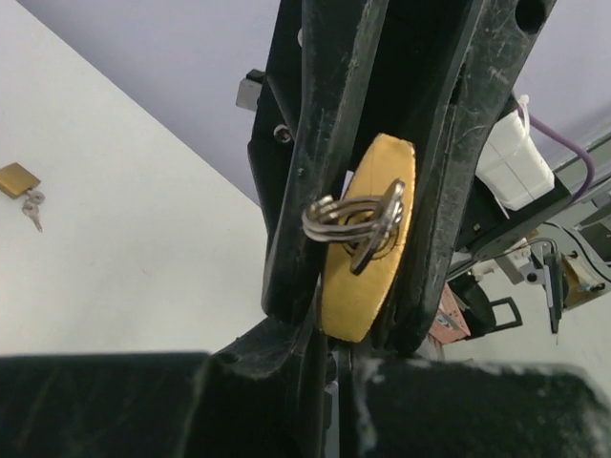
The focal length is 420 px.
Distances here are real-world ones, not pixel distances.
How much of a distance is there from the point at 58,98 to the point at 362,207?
67.7 centimetres

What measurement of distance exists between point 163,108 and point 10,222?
387 millimetres

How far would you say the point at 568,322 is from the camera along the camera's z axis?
2388mm

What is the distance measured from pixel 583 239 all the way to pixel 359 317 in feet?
2.91

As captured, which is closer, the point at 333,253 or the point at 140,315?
the point at 333,253

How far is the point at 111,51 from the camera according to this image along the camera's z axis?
73.7cm

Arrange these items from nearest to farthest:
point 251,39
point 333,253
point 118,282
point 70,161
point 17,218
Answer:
1. point 333,253
2. point 17,218
3. point 118,282
4. point 70,161
5. point 251,39

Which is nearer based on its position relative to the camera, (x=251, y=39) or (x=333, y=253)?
(x=333, y=253)

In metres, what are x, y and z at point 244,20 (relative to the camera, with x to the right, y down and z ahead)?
(-0.097, -0.341, 0.692)

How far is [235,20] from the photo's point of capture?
693 mm

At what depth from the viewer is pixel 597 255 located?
2.312 ft

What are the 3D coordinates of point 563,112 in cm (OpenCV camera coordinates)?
(52.4, -23.8, 78.7)

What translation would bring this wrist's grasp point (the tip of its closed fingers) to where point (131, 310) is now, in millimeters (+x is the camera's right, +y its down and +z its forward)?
(-216, 79, 363)

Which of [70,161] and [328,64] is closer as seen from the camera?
[328,64]

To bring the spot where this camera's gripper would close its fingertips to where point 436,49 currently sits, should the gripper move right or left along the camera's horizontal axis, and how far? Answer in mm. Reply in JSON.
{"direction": "right", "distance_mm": 19}

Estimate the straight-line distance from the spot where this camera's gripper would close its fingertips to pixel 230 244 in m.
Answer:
0.58

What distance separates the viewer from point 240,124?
2.611 ft

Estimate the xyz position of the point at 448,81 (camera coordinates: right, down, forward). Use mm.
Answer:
(29, -30, 82)

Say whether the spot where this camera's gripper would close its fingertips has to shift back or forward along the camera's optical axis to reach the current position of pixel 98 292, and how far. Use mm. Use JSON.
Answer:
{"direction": "forward", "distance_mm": 346}

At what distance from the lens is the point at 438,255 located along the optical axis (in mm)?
73

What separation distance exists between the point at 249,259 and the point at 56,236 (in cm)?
30.1

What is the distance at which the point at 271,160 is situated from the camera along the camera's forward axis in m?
0.12

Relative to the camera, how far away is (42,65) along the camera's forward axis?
0.63 m

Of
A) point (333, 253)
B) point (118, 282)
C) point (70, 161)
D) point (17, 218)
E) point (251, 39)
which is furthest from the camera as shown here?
point (251, 39)

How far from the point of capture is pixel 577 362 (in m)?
2.20

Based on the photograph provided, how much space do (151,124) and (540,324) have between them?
8.690ft
